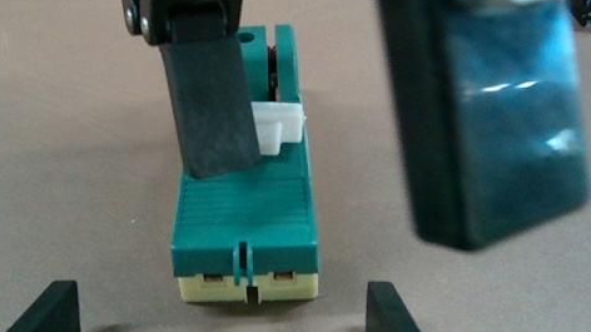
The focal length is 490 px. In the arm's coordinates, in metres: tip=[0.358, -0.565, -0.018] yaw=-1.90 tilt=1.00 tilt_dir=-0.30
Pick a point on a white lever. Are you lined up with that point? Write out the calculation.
White lever: at (279, 123)
Going straight down, the gripper lands at: (221, 310)
Offset right in the image: about 0.022 m
Offset up in the image: about 0.039 m
Image right, in the arm's axes = (cos(yaw), sin(yaw)) = (cos(-1.90), sin(-1.90)) = (-0.323, -0.946)
Image up, in the arm's axes = (-sin(yaw), cos(yaw)) = (0.946, -0.323)
Move = offset right * image right + offset up * image up = 0.022 * (-0.323, -0.946) + 0.039 * (0.946, -0.323) = (0.030, -0.033) m
New position = tip + move = (0.358, -0.565) + (0.030, -0.033) = (0.388, -0.598) m
Length of the move = sqrt(0.030^2 + (-0.033)^2) = 0.045 m
Lined up (within 0.02 m)? 0.045 >= 0.02, so no
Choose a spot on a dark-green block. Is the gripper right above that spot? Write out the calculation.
Dark-green block: at (246, 211)
Going straight down, the gripper lands at: (221, 310)
Offset right in the image: about 0.011 m
Offset up in the image: about 0.011 m
Image right, in the arm's axes = (cos(yaw), sin(yaw)) = (cos(-1.90), sin(-1.90)) = (-0.323, -0.946)
Image up, in the arm's axes = (-sin(yaw), cos(yaw)) = (0.946, -0.323)
Move = offset right * image right + offset up * image up = 0.011 * (-0.323, -0.946) + 0.011 * (0.946, -0.323) = (0.007, -0.014) m
New position = tip + move = (0.358, -0.565) + (0.007, -0.014) = (0.365, -0.579) m
Length of the move = sqrt(0.007^2 + (-0.014)^2) = 0.016 m
Lined up (within 0.02 m)? 0.016 < 0.02, so yes
